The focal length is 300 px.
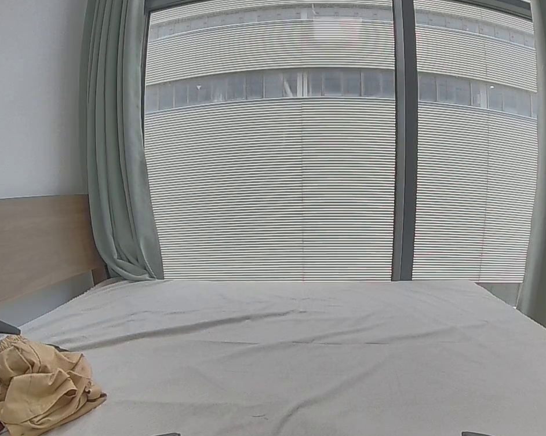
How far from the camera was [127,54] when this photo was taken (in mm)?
1470

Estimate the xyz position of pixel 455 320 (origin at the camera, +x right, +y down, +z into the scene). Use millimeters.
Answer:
(601, 319, 830)

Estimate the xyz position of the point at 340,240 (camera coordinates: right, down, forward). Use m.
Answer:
(0.351, 0.109, 1.548)

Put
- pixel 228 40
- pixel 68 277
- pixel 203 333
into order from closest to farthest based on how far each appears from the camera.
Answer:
pixel 203 333, pixel 68 277, pixel 228 40

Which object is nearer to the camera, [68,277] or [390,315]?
[390,315]

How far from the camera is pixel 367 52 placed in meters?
1.499

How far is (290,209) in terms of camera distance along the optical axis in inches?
61.85

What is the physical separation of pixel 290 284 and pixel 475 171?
1102 millimetres

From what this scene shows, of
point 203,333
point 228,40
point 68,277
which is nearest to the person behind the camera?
point 203,333

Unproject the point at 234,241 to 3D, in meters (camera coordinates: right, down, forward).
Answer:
(-0.206, 0.119, 1.608)

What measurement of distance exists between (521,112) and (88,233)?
2.365 metres

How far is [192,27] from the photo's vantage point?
63.02 inches

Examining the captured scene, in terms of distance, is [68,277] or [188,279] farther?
[188,279]

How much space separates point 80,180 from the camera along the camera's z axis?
1.536 m

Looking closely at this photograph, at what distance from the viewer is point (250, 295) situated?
123.9 centimetres

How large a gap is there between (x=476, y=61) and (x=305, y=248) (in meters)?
1.374

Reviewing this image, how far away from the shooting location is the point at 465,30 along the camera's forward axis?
1.337 meters

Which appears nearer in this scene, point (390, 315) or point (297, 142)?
point (390, 315)

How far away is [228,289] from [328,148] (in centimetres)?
85.6

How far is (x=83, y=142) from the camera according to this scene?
1.524 metres

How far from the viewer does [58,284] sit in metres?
1.250

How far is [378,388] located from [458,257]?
113.1 cm

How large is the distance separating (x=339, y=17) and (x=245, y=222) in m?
1.225
